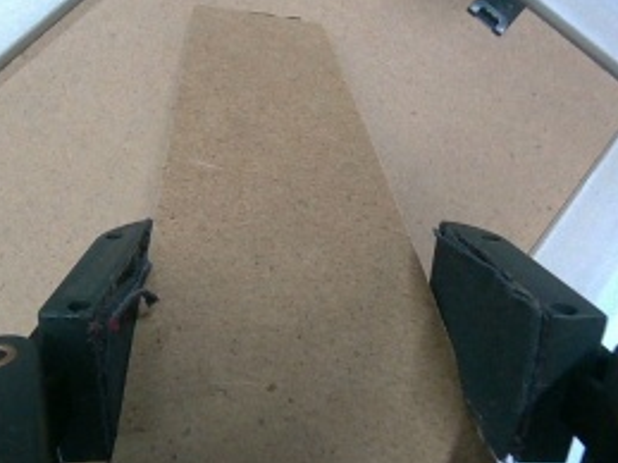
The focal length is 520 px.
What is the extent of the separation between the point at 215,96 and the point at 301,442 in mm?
82

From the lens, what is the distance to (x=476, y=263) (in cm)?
8.3

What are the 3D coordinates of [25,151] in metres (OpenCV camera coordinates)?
(-0.071, -0.020, 0.123)

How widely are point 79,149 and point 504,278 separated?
104mm

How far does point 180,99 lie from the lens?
0.116 meters

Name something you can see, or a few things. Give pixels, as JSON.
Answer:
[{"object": "small metal clip", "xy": [492, 5]}]

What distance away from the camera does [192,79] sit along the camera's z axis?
0.124 m

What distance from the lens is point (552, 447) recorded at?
7.2 centimetres

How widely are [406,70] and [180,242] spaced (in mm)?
113

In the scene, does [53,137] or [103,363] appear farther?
[53,137]

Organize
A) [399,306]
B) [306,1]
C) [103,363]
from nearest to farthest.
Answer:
[103,363]
[399,306]
[306,1]

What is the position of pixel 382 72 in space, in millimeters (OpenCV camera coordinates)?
(23, -50, 169)

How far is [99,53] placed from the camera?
0.139m

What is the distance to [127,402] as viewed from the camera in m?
0.067

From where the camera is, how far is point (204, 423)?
6.6cm

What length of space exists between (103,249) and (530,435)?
6.8cm

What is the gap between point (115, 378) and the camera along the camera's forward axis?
2.64 inches
